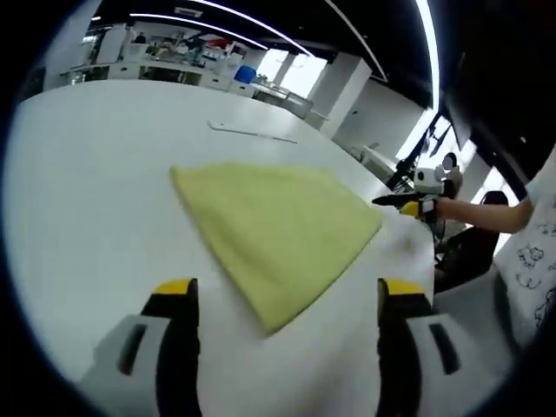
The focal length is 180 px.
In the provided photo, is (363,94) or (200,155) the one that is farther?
(363,94)

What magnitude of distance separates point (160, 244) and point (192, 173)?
0.120m

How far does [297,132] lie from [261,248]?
635 mm

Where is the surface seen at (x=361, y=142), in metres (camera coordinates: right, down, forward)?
(2.160, -1.748, 4.674)

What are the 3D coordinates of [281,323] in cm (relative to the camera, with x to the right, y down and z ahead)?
(-0.3, 10.0, 12.9)

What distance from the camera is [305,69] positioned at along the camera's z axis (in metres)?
5.018

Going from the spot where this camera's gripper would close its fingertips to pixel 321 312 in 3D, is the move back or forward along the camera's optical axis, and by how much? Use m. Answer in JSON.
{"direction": "forward", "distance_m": 0.030}

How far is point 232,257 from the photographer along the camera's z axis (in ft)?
0.508

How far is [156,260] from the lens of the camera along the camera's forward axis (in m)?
0.120

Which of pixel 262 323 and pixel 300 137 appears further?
pixel 300 137

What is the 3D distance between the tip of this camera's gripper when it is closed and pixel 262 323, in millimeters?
48

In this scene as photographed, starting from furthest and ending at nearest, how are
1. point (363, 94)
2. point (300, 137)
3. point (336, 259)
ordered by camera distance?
point (363, 94)
point (300, 137)
point (336, 259)

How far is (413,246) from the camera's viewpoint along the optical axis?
396 millimetres

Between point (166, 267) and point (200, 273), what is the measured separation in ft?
0.099

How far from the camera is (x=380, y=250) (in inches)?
11.65

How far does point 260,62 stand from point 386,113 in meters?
5.353

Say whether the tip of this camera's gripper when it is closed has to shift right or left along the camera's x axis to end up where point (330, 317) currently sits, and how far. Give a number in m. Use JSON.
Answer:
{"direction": "right", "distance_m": 0.047}

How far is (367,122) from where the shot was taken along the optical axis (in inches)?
174.75

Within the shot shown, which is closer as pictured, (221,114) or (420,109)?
(221,114)

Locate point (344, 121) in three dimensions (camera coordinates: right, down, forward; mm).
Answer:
(1753, -2461, 4878)

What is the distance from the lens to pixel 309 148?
0.584 metres

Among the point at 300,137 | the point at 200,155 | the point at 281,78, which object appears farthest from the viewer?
the point at 281,78

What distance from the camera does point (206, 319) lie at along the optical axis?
0.349 ft

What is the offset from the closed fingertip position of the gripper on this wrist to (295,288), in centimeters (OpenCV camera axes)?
(1.2, 3.1, 3.8)

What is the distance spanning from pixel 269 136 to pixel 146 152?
13.72 inches

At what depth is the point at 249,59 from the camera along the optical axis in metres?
5.936

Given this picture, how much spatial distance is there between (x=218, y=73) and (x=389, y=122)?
4369 mm
